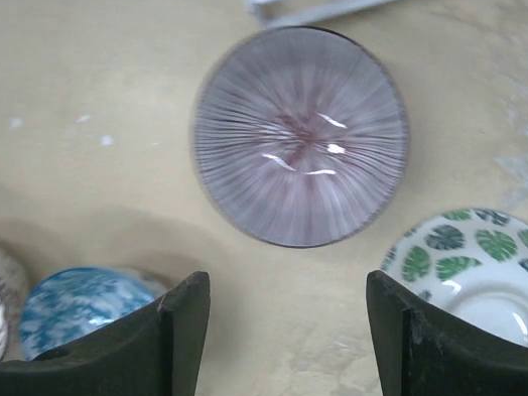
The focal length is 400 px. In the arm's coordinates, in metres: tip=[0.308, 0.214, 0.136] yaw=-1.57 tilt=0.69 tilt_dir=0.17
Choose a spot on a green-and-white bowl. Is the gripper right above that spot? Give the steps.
Green-and-white bowl: at (477, 262)
Spot straight below the gripper: (306, 239)
Error right in the picture ≈ 0.096 m
Error up in the picture ≈ -0.015 m
Picture right, in the arm's axes = (cos(yaw), sin(yaw)) = (cos(-1.57), sin(-1.57)) = (0.001, -1.000)
Picture up, in the arm's axes = (-sin(yaw), cos(yaw)) = (1.000, 0.001)
Move = error right × picture right + error up × picture up = 0.096 × (0.001, -1.000) + (-0.015) × (1.000, 0.001) = (-0.015, -0.096) m
Target = tip + move = (0.308, 0.214) + (-0.015, -0.096) = (0.293, 0.118) m
Length of the move = √((-0.015)² + (-0.096)²) = 0.097 m
Lined up (within 0.02 m)? 0.097 ≥ 0.02, so no
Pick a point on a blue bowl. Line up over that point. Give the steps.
Blue bowl: at (80, 299)
Spot straight below the gripper: (306, 239)
Error right in the picture ≈ -0.135 m
Error up in the picture ≈ -0.038 m
Picture right, in the arm's axes = (cos(yaw), sin(yaw)) = (cos(-1.57), sin(-1.57)) = (0.001, -1.000)
Picture up, in the arm's axes = (-sin(yaw), cos(yaw)) = (1.000, 0.001)
Move = error right × picture right + error up × picture up = -0.135 × (0.001, -1.000) + (-0.038) × (1.000, 0.001) = (-0.038, 0.135) m
Target = tip + move = (0.308, 0.214) + (-0.038, 0.135) = (0.270, 0.349) m
Length of the move = √((-0.038)² + 0.135²) = 0.140 m
Lined up before moving (within 0.02 m)? 0.140 ≥ 0.02, so no
